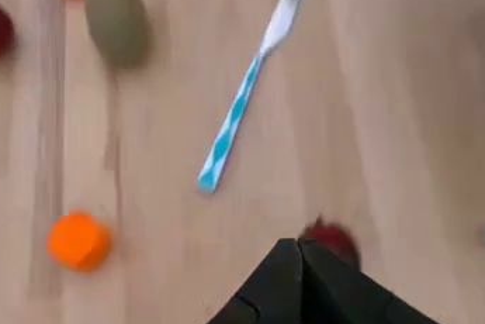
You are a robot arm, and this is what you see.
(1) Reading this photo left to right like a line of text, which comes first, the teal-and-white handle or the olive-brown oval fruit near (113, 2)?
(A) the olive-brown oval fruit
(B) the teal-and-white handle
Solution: A
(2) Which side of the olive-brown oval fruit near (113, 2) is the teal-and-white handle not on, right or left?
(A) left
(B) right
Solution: A
